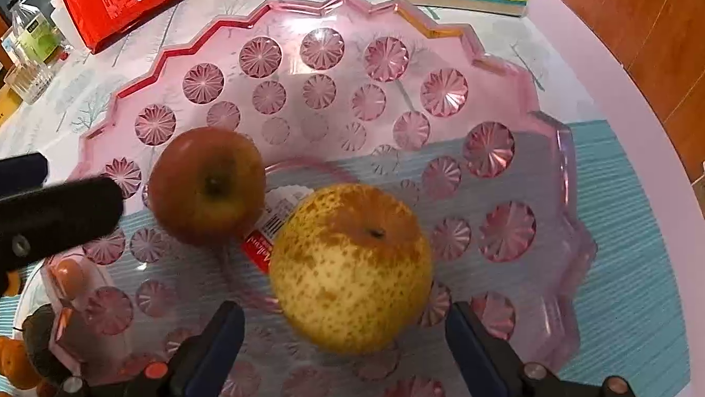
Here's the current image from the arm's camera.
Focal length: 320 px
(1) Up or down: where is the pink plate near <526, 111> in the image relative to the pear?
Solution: up
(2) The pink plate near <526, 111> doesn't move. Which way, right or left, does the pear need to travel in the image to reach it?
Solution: right
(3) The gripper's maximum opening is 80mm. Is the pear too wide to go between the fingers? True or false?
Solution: false
